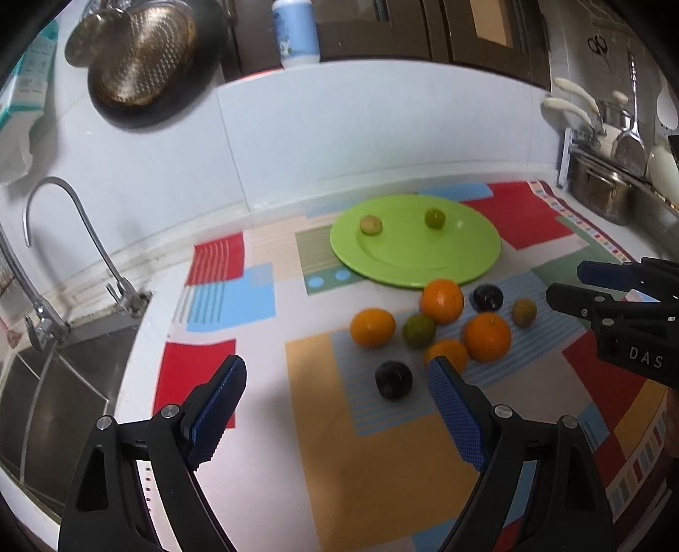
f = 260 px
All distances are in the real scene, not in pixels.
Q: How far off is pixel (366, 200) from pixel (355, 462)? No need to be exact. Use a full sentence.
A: Pixel (355, 462) and pixel (366, 200) sit about 35 cm from each other.
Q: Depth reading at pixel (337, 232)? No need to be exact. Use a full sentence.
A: In camera coordinates, pixel (337, 232) has a depth of 33 cm.
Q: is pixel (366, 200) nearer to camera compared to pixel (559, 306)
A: no
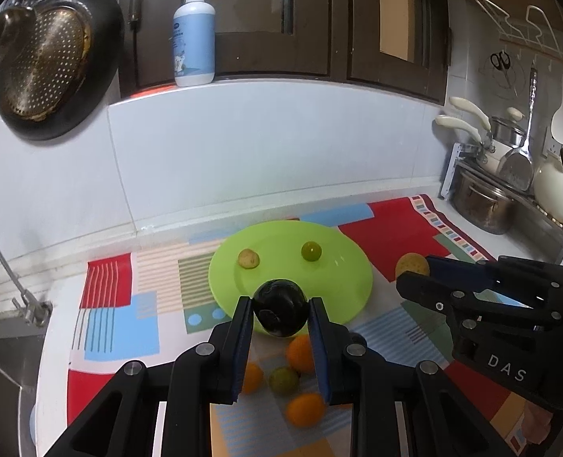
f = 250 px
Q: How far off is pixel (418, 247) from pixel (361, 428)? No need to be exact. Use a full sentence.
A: Pixel (361, 428) and pixel (418, 247) sit about 42 cm from each other.
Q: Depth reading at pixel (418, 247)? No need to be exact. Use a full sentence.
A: In camera coordinates, pixel (418, 247) has a depth of 39 cm.
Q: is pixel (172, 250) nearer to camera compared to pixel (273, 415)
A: no
